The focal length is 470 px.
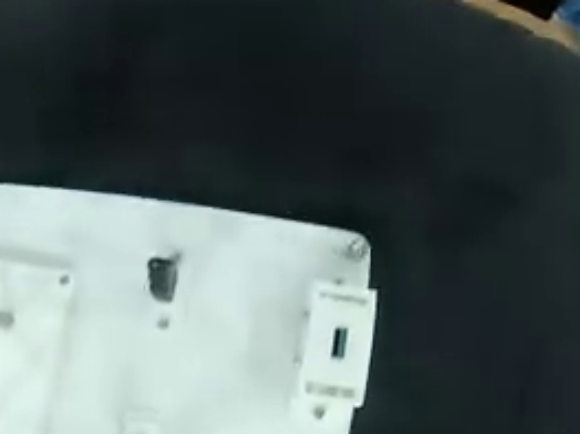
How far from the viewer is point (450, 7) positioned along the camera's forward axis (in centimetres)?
32.3

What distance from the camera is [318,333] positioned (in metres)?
0.190

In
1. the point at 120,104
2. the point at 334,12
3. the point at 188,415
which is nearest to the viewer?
the point at 188,415

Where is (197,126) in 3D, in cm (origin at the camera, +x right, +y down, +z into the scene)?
(-4.8, -5.0, 25.0)

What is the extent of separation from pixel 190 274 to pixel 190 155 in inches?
2.65

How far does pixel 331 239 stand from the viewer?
0.750 feet

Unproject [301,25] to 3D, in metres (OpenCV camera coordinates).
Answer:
(0.014, -0.126, 0.291)

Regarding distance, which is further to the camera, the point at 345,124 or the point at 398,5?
the point at 398,5

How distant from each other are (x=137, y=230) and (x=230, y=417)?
9.9 centimetres

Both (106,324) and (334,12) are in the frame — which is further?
(334,12)

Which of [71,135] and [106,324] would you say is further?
[71,135]

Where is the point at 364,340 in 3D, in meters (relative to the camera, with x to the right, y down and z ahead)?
(0.033, 0.050, 0.191)

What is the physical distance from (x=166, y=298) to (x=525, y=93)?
282 mm

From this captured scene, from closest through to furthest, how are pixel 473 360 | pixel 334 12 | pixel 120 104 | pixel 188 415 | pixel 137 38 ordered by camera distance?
pixel 188 415 < pixel 473 360 < pixel 120 104 < pixel 137 38 < pixel 334 12

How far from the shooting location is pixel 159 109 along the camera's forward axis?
0.826ft

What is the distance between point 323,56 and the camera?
11.10 inches

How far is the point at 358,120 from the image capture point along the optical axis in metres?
0.265

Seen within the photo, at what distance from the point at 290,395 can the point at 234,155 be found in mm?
125

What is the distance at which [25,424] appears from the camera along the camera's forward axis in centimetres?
17.0

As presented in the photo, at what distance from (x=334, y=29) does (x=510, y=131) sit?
0.130 meters

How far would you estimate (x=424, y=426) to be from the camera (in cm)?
20.6

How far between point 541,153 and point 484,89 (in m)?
0.055

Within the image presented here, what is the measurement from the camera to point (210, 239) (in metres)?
0.219
